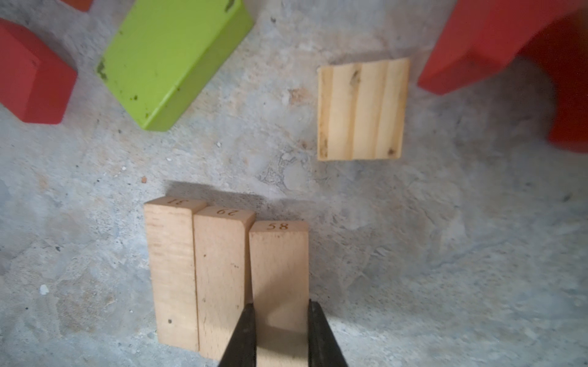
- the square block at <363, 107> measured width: 1.1in.
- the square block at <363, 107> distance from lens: 2.8in.
